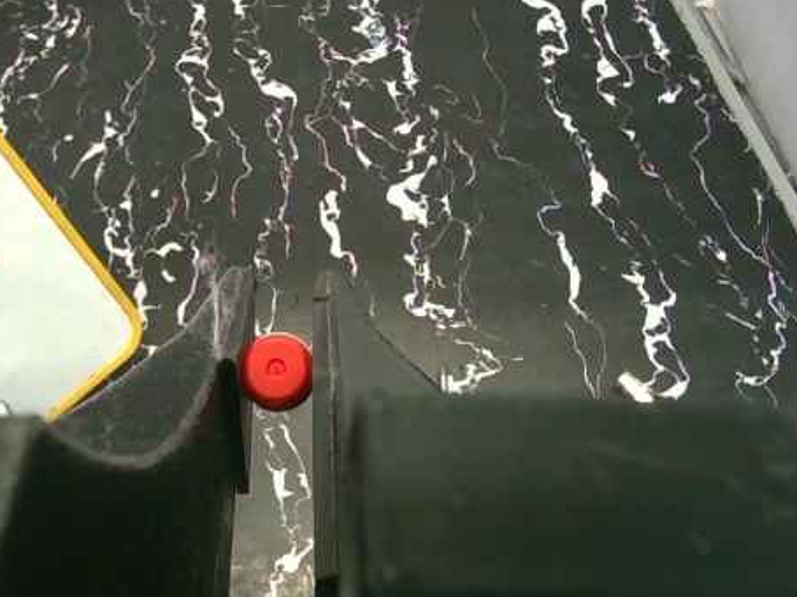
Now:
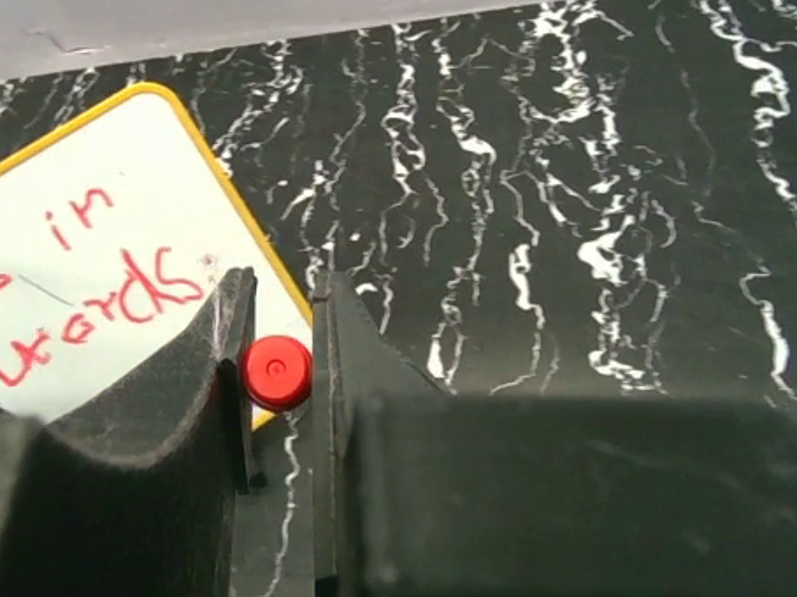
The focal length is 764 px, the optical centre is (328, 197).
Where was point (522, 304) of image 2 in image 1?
[335, 252]
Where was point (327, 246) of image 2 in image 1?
[124, 205]
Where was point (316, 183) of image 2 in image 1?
[107, 136]
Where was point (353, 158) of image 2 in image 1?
[146, 108]
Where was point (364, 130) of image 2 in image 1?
[156, 77]
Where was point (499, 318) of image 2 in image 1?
[312, 269]
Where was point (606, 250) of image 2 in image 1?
[413, 191]
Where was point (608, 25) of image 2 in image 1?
out of view
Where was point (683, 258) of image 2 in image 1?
[484, 196]
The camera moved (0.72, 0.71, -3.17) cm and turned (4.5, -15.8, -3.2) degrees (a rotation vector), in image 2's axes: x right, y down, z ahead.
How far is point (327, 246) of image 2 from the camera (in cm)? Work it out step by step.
In image 1: (124, 205)
Lens distortion: small
Without the rotation = (124, 205) rotated by (-4.5, 15.8, 3.2) degrees = (337, 259)
Parallax in y = 259 - 246 = 13 px
Pixels from centre = 259 - 197 = 62 px
Depth = (focal length · move down - pixels from centre · move ahead) / parallax = (764 · 0.71 - 62 · (-3.17)) / 13 = (542.44 - (-196.54)) / 13 = 738.98 / 13 = 56.8 cm
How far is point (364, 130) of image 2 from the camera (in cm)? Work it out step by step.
In image 1: (156, 77)
Lens distortion: small
Without the rotation = (156, 77) rotated by (-4.5, 15.8, 3.2) degrees = (375, 137)
Parallax in x = 375 - 364 = 11 px
Pixels from centre = 375 - 328 = 47 px
Depth = (focal length · move right - pixels from centre · move ahead) / parallax = (764 · 0.72 - 47 · (-3.17)) / 11 = (550.08 - (-148.99)) / 11 = 699.07 / 11 = 63.6 cm
